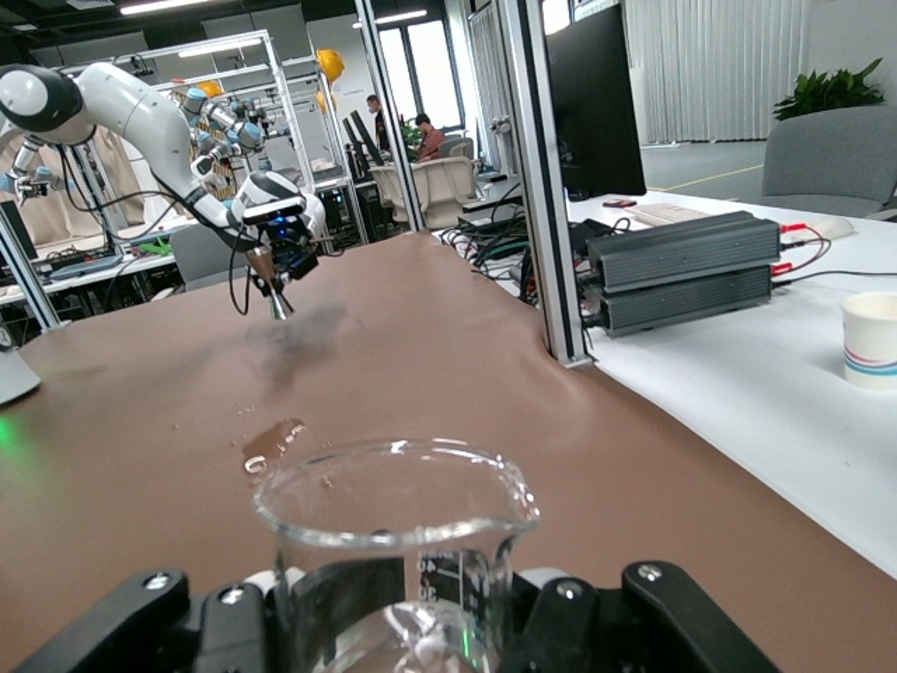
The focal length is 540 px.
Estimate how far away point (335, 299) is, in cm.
126.1
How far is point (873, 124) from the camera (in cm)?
153.6
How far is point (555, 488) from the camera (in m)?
0.499
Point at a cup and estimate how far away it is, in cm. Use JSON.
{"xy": [871, 314], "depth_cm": 52.6}
